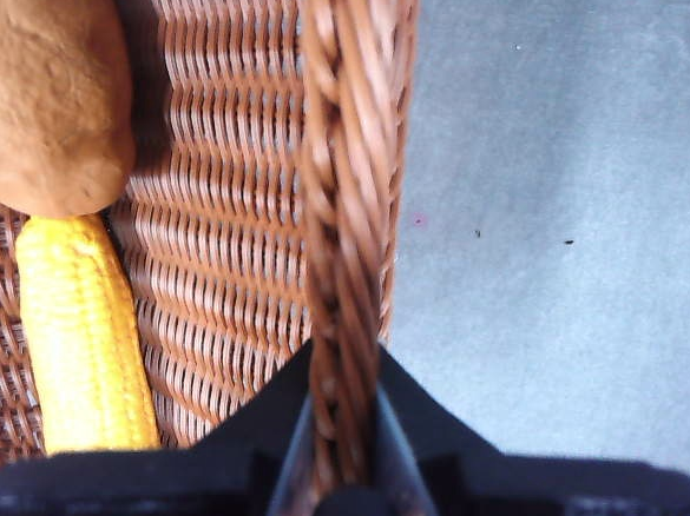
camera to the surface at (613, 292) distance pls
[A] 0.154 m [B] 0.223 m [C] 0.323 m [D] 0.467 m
[C] 0.323 m
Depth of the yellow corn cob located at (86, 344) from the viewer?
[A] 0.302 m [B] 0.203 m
[B] 0.203 m
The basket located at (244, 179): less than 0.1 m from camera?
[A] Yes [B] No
[B] No
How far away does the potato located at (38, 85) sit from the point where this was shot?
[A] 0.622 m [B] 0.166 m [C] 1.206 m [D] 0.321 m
[B] 0.166 m
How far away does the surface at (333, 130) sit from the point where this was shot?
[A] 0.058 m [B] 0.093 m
[B] 0.093 m
